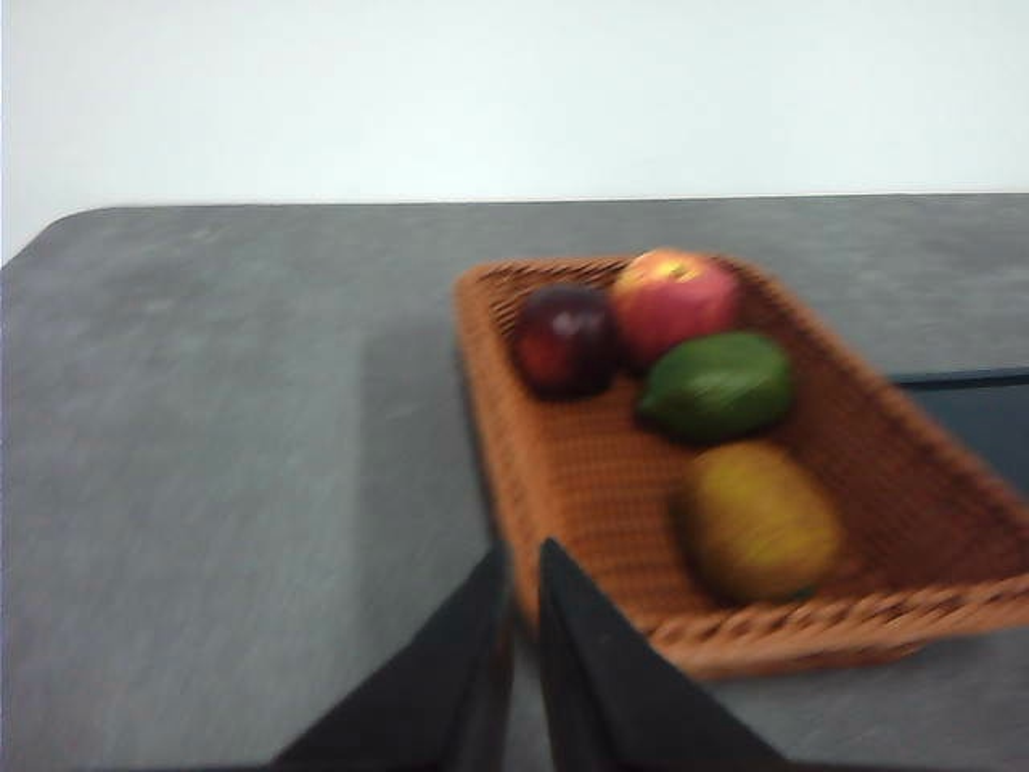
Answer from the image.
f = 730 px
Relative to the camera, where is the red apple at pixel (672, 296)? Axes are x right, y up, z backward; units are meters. (0.079, 0.049, -0.396)
